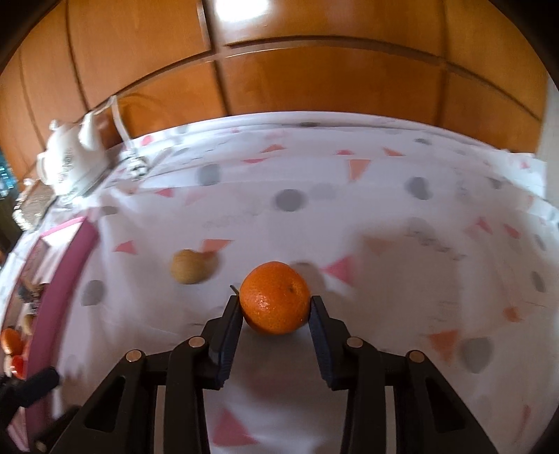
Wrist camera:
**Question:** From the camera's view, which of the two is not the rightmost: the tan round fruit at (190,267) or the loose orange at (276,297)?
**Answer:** the tan round fruit

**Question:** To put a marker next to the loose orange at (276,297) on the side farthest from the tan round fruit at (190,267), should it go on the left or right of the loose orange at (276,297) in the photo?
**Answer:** right

